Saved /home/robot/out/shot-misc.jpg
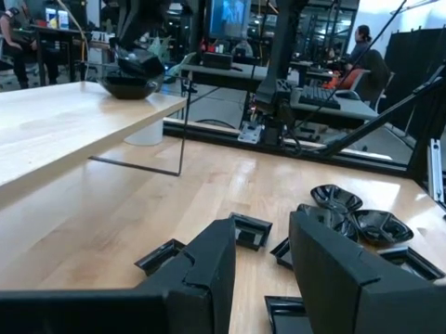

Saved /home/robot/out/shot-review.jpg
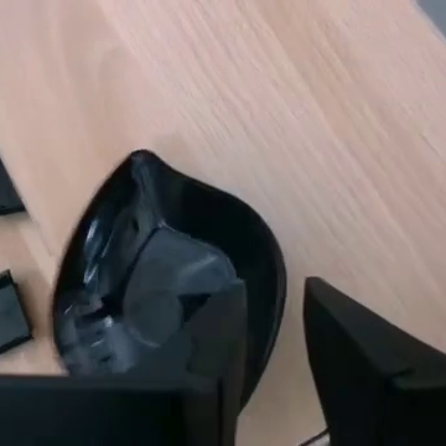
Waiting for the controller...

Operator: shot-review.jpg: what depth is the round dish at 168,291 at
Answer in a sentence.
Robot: Measured from the camera, the round dish at 168,291 is 14.5 cm away.
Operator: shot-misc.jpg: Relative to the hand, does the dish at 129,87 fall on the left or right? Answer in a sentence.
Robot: The lateral correction needed for the dish at 129,87 is to the left.
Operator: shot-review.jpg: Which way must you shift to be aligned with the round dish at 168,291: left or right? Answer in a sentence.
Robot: To reach the round dish at 168,291, the hand has to go left.
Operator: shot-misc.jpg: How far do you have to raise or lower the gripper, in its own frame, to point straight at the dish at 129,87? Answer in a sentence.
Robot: Looking through the wrist camera, the vertical separation between the gripper's forward line and the dish at 129,87 is 2.2 cm up.
